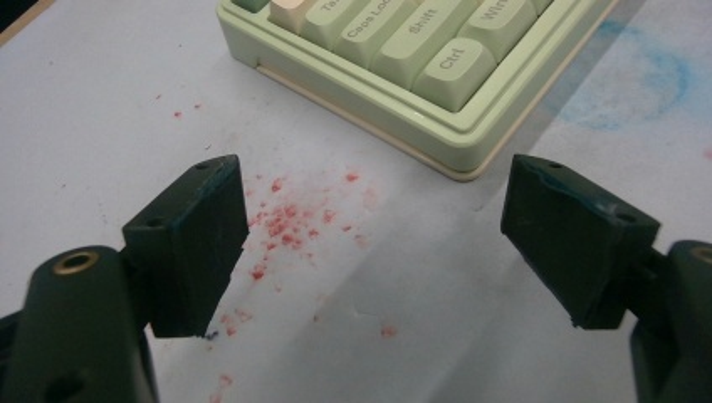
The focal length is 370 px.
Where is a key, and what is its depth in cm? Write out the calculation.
Pixel: (460, 66)
Opposite edges: (432, 100), (480, 44)
Span in pixels = √((480 − 432)² + (100 − 44)²) = 74 px
True span ≈ 2.2 cm
Depth = focal length × true span ÷ span in pixels = 370 × 2.2 ÷ 74 = 11.0 cm
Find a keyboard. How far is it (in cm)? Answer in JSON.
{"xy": [435, 71], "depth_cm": 11.3}
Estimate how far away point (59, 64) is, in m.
0.252
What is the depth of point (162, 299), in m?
0.074
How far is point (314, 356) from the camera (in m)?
0.115
